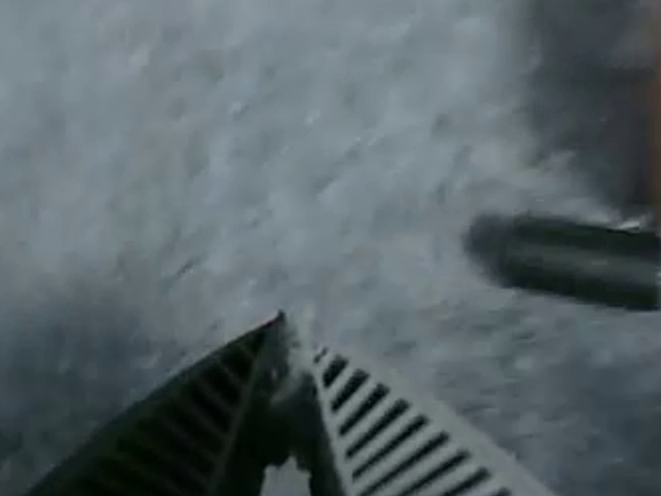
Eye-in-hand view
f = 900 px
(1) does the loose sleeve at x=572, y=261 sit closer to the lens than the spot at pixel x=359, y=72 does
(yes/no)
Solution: Yes.
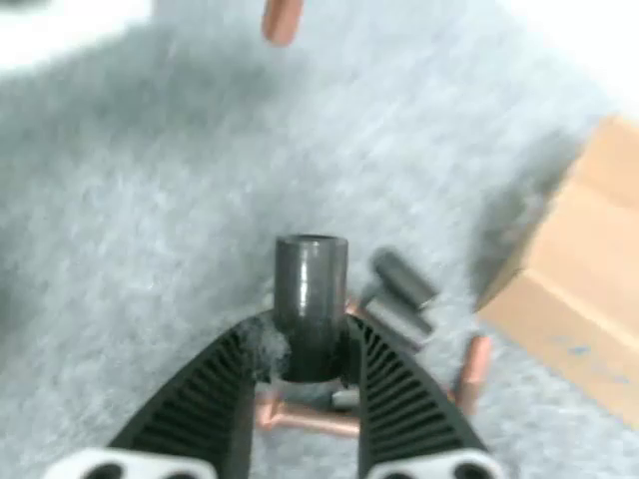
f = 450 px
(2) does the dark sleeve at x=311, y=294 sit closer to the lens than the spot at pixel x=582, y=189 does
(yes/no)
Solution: Yes.
